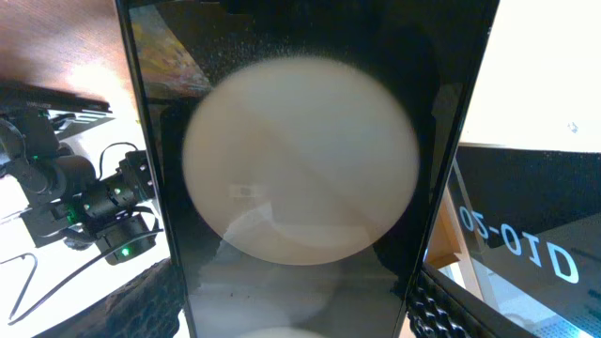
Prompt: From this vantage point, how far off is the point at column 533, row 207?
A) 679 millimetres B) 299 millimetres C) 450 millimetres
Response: A)

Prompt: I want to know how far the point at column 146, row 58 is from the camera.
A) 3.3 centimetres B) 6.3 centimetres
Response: B)

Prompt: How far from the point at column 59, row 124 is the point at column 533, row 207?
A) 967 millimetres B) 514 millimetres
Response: A)

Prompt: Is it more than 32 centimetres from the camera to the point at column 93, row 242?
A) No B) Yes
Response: B)

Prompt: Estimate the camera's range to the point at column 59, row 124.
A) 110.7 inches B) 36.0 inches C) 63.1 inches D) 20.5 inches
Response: D)

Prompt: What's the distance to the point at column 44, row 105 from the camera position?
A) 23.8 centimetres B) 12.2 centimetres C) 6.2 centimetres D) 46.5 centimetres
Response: D)

